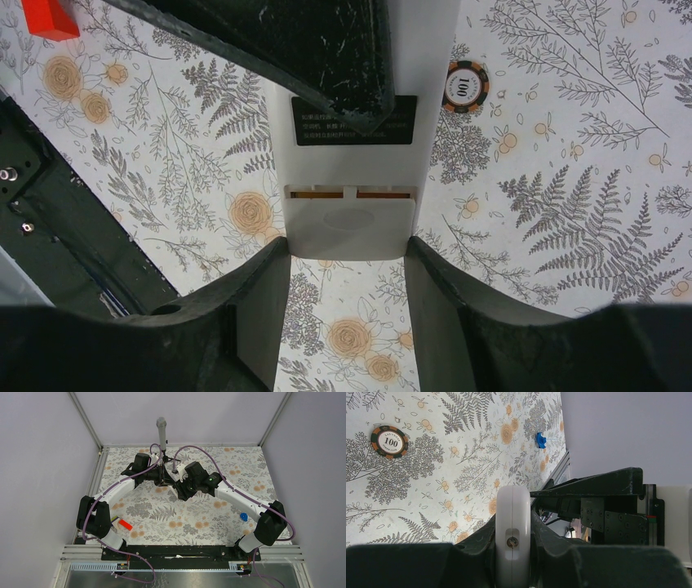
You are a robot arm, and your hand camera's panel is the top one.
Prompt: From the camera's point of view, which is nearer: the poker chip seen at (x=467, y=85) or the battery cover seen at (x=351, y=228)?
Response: the battery cover

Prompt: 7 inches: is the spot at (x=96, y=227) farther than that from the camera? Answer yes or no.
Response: yes

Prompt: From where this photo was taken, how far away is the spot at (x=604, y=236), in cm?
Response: 28.2 centimeters

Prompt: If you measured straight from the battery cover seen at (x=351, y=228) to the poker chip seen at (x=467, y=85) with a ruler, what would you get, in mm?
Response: 192 millimeters

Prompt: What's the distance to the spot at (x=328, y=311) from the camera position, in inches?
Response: 12.8 inches

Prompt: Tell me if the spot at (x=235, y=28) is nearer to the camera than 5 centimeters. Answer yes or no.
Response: no

